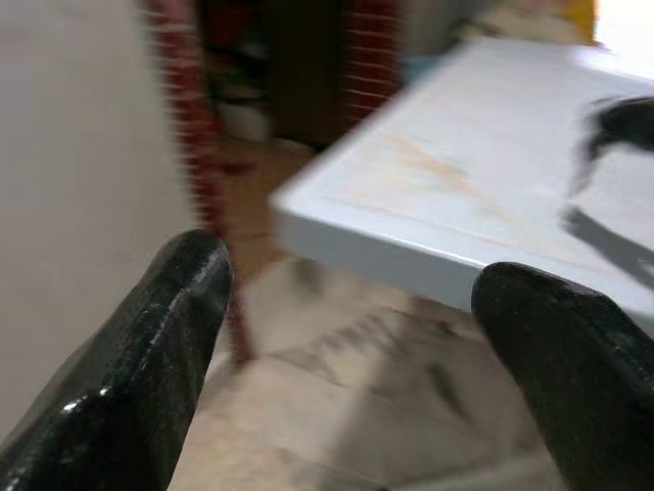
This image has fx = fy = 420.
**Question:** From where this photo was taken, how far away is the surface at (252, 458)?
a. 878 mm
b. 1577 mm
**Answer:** a.

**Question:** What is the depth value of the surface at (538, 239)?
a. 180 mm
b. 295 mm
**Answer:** b.

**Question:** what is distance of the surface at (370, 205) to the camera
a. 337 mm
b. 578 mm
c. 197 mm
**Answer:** a.

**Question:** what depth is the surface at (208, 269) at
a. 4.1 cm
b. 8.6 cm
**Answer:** b.

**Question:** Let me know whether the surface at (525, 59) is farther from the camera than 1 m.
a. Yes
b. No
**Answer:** b.

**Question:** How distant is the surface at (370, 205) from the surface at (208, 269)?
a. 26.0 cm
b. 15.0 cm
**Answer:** a.

